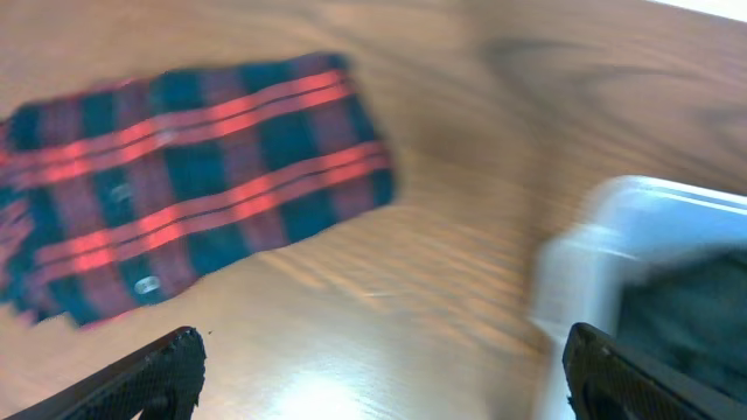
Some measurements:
Looking at a transparency of this image from its reverse side, is the container seen at x=655, y=219 to the left or right? -> Left
Suppose you stand behind the camera facing the same way. Which shoulder, right or left, is the container seen at x=655, y=219 farther from? -> Left
